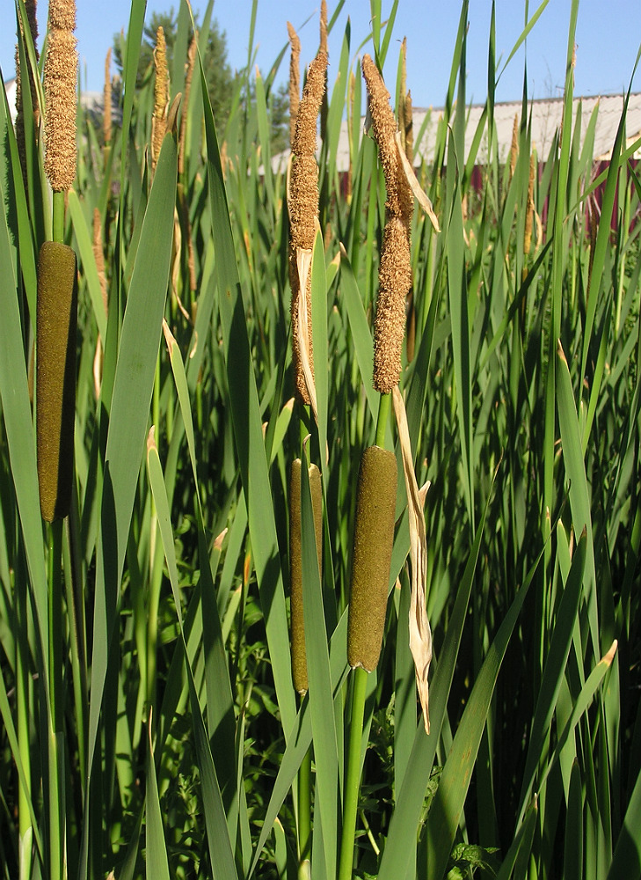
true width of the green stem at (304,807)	0.7 cm
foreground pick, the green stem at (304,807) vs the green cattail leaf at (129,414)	The green cattail leaf
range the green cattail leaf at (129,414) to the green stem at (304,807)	26.1 cm
